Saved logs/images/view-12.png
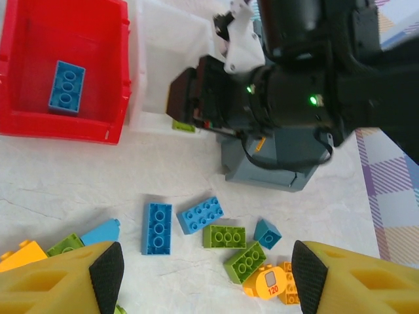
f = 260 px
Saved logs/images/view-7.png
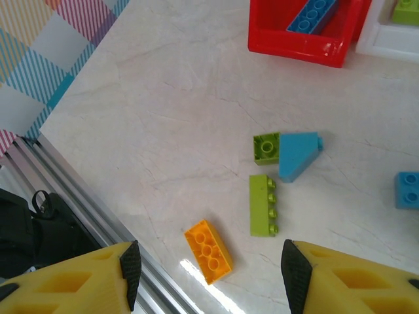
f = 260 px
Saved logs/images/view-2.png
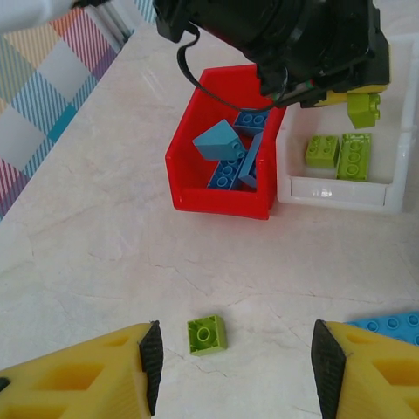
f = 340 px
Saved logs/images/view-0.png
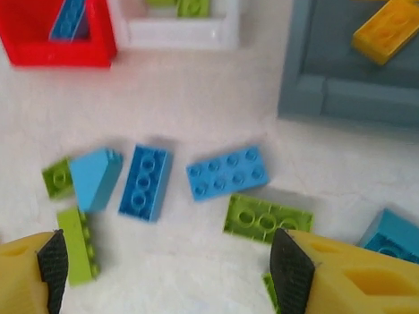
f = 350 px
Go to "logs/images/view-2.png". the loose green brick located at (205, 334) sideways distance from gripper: left 1.1 inches
